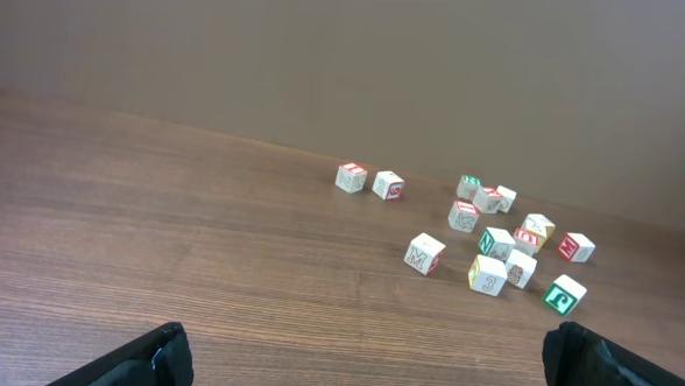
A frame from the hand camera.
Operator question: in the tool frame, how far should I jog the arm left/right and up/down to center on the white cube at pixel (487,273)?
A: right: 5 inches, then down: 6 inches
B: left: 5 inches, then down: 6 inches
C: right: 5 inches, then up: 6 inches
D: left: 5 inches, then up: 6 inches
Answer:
A
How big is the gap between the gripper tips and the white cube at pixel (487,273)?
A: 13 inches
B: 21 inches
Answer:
A
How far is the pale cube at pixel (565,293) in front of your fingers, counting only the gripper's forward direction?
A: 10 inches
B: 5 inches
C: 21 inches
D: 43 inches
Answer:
A
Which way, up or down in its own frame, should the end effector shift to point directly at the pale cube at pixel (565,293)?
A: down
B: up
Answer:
A
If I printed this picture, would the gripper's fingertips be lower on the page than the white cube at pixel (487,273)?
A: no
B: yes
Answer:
B
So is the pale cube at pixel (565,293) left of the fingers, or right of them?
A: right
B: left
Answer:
A
